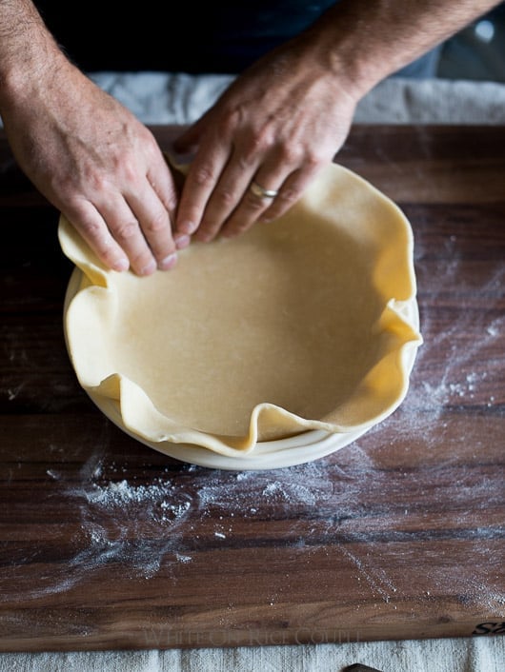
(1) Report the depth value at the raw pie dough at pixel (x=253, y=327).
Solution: 82.7 centimetres
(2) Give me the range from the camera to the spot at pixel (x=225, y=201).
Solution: 83.5 centimetres
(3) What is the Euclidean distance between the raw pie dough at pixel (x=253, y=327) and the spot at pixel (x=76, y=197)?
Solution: 15.4 centimetres
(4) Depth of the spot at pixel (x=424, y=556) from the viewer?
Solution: 75.6 centimetres
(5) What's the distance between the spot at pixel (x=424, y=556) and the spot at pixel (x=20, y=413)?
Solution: 29.3 centimetres
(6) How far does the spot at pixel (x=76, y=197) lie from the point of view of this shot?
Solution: 79.6 centimetres
